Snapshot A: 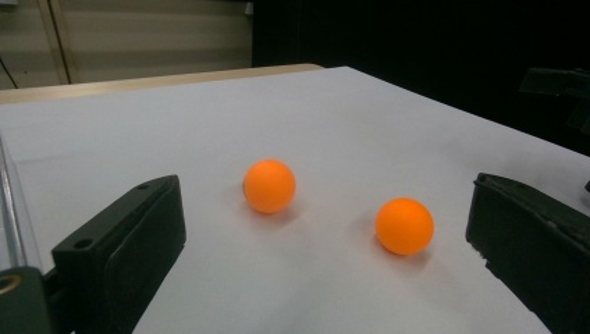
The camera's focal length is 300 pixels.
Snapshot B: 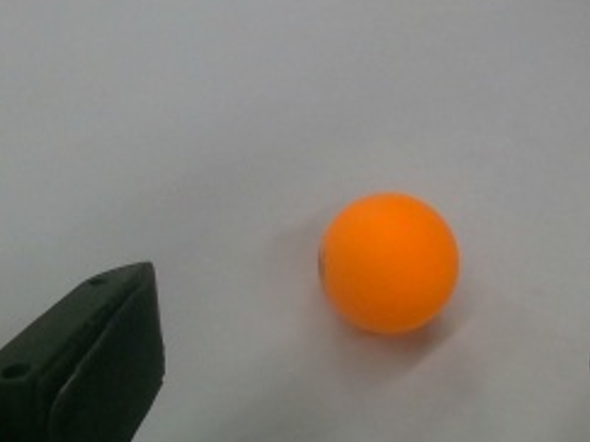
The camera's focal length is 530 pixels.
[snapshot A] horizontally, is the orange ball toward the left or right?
right
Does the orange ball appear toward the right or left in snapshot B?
right
